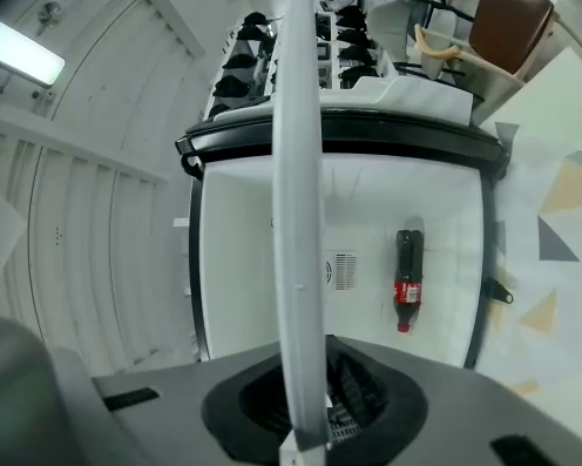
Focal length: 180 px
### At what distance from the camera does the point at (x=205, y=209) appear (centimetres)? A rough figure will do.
26 centimeters

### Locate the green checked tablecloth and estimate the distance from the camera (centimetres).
No green checked tablecloth in view, so I can't say.

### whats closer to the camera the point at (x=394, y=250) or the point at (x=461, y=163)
The point at (x=461, y=163)

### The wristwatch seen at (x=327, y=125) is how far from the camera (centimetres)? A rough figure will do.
I can't see the wristwatch here.

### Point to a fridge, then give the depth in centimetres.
(x=242, y=282), 34 centimeters

